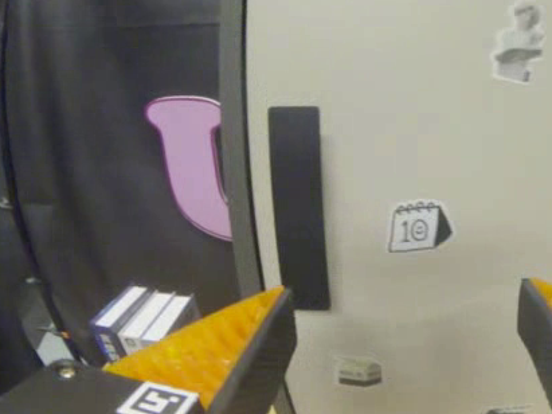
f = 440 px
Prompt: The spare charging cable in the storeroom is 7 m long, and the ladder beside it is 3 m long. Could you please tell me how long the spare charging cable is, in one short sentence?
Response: The spare charging cable is 7 m long.

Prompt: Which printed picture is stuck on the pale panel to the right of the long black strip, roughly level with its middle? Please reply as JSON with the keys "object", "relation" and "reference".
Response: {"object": "calendar sticker", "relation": "on", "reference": "pale panel"}

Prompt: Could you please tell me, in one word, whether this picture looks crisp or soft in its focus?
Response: Soft

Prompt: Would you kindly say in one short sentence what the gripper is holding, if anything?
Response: The gripper's fingers are apart and it isn't holding anything.

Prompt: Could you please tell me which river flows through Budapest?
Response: The Danube

Prompt: Is it the case that the closed cabinet door at <477, 116> is closer to the camera than the surface at <109, 195>? Answer yes or no.
Response: yes

Prompt: Estimate the distance between the camera and the surface at <316, 399>. Answer in mm.
Response: 354 mm

Prompt: camera to the surface at <274, 166> longer than camera to the surface at <183, 192>? Answer yes or no.
Response: no

